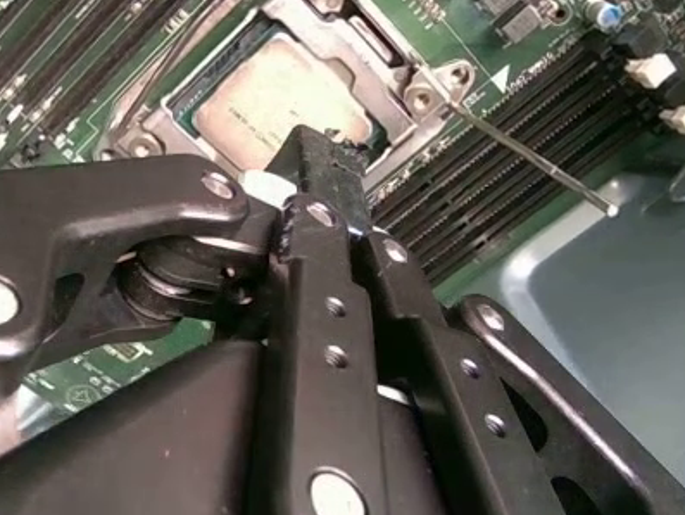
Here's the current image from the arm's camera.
### The thin locking lever at column 528, row 151 is how far from the camera? (Unit: millimetres)
217

### I'd like to know which is nearer the camera: the spot at column 344, row 341 or the spot at column 670, row 140.
spot at column 344, row 341

### Depth of the spot at column 682, row 18 from the viewer? (Unit: millimetres)
204

### Not the pixel distance, the real one: how far is the spot at column 594, row 384 from the thin locking lever at column 528, row 151? (Unit: millimetres)
71

### Compute the depth of the spot at column 620, row 4 in camera coordinates. (Unit: millimetres)
199

### distance camera the spot at column 456, row 469
(Unit: millimetres)
84

